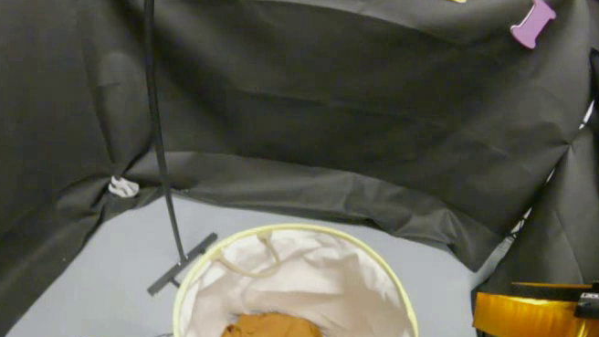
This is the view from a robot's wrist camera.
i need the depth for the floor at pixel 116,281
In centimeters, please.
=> 81.1 centimeters
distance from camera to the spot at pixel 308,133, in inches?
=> 36.7 inches
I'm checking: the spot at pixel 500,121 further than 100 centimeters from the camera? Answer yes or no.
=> No
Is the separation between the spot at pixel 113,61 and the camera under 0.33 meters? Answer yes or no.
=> No
